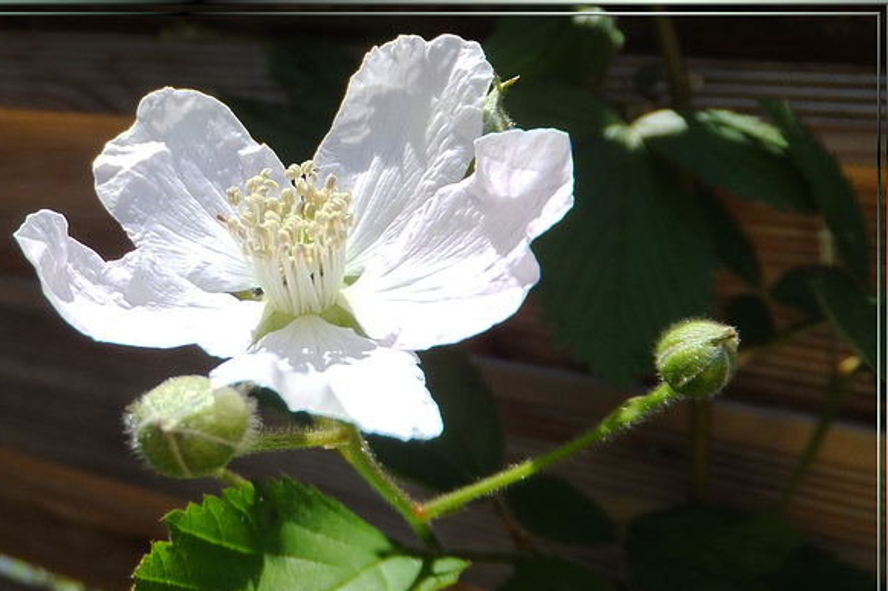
Lengthwise, the white flower @ 318,237 comes in at around 35 mm.
The photo places the green stem @ 554,457 at a depth of 91 mm.
